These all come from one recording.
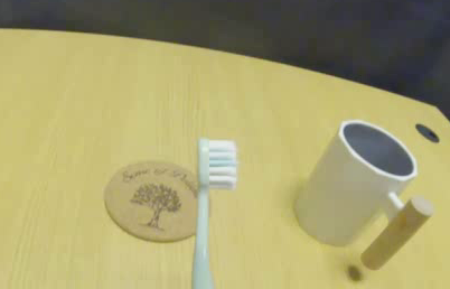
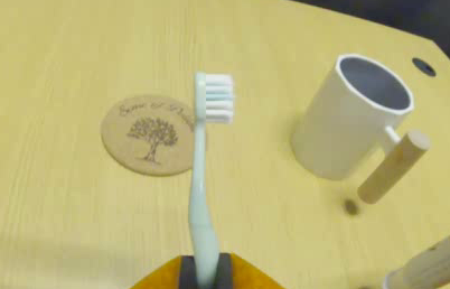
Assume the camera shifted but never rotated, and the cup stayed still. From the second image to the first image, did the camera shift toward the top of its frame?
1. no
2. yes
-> 2
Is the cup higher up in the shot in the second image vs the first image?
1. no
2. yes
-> 2
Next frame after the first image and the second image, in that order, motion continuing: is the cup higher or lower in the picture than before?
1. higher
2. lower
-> 1
